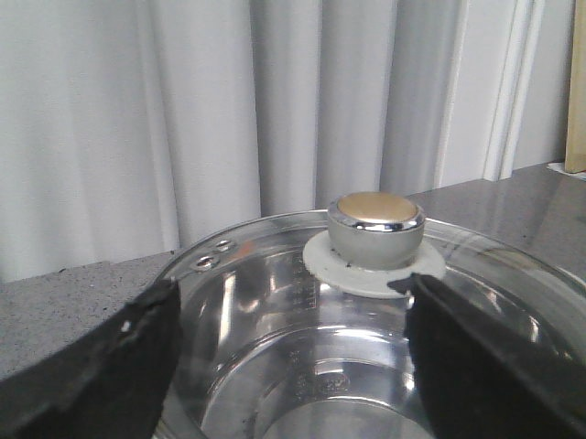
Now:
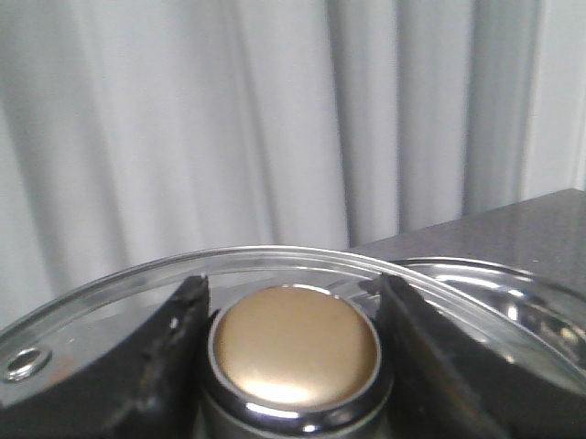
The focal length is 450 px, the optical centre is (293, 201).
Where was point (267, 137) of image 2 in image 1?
[171, 99]
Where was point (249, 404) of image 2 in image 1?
moved
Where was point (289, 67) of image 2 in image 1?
[198, 19]
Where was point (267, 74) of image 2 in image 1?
[172, 25]
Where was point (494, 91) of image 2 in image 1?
[413, 77]
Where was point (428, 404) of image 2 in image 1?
on the gripper
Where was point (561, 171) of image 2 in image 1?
[472, 163]
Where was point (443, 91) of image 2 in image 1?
[363, 70]
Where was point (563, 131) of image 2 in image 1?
[475, 123]
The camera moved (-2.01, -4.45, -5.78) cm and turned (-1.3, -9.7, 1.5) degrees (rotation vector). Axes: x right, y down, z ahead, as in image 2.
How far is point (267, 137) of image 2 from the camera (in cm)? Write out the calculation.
In image 1: (171, 99)
Lens distortion: small
Corrected for the turn = (171, 99) rotated by (1.3, 9.7, -1.5) degrees = (247, 94)
Parallax in y = 94 - 137 = -43 px
Pixels from centre = 94 - 201 = -107 px
Depth = (focal length · move down - pixels from centre · move ahead) / parallax = (450 · (-4.45) - (-107) · (-5.78)) / (-43) = (-2002.5 - 618.46) / (-43) = -2620.96 / (-43) = 61.0 cm
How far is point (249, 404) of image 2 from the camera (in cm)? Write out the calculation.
In image 1: it moved, so can't triangulate
Depth ≈ 8.5 cm
